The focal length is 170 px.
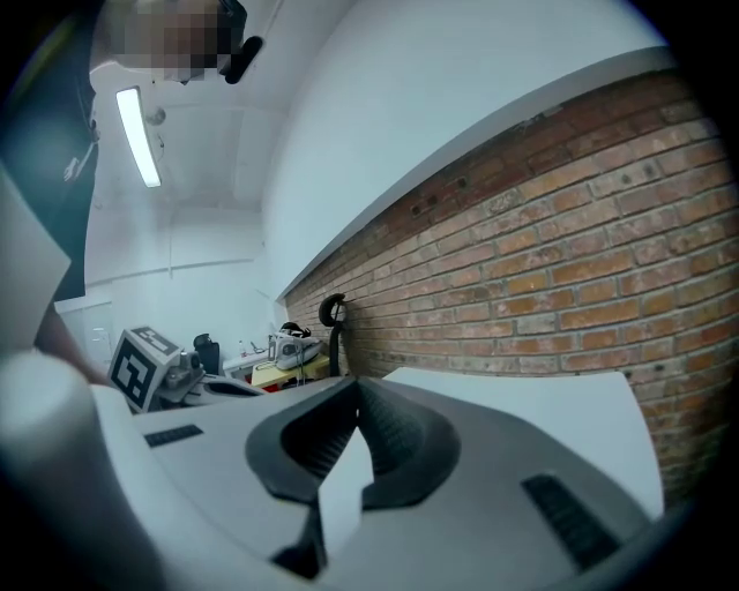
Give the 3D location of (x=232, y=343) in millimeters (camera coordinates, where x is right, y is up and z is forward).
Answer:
(-1622, -592, 1768)

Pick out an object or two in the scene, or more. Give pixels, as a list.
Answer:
- brick wall (554, 290)

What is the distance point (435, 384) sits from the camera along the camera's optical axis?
0.51 metres

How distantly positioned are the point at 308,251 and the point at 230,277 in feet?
5.42

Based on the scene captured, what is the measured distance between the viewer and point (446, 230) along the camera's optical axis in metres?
0.51

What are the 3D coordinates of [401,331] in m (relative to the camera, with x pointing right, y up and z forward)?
(0.141, -0.159, 0.723)

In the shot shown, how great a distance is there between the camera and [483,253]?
43.8cm

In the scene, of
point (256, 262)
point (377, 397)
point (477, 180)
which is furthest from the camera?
point (256, 262)

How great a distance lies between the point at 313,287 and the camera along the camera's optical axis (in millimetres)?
1376

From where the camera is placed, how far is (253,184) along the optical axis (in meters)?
1.85

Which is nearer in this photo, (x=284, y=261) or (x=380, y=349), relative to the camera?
(x=380, y=349)

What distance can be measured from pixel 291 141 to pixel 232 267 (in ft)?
5.50

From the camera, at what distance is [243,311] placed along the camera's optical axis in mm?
1934

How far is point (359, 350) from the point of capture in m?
0.98

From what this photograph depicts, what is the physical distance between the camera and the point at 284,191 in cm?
131.7

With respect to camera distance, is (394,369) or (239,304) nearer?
(394,369)

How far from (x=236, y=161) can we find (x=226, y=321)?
1.89 m

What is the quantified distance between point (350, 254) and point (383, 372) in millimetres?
639
